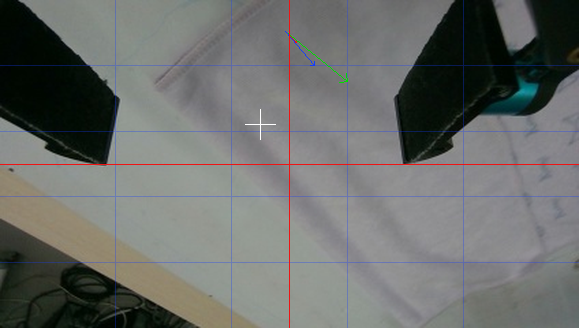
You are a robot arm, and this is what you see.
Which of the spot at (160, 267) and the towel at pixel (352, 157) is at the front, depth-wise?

The towel at pixel (352, 157)

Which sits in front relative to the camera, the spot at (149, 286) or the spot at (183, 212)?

The spot at (183, 212)

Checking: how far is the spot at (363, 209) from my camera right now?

25.3 cm

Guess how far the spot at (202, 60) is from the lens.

17.7 cm

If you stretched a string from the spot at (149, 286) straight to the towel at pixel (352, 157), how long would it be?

26.1 cm

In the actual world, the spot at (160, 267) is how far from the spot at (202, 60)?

22.4 cm

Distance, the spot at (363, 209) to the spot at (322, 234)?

4.3 cm

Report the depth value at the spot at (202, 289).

29.9 cm

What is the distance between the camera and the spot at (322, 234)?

26.6 cm

